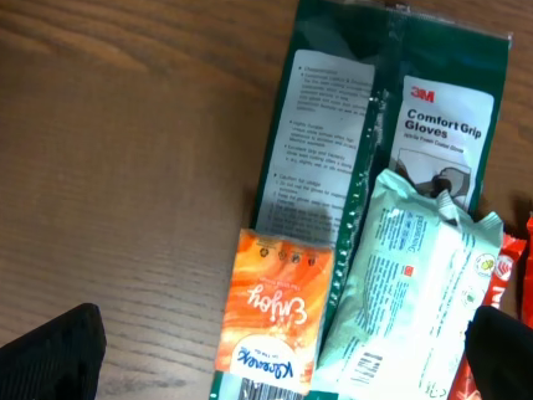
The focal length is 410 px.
**Question:** In a horizontally mirrored copy of this shot, the orange tissue packet @ (275, 307) sits on which side of the pale green wipes packet @ (426, 252), right or left?
**Answer:** right

**Question:** Which sits closer to the frame's left border: the orange tissue packet @ (275, 307) or the pale green wipes packet @ (426, 252)?
**Answer:** the orange tissue packet

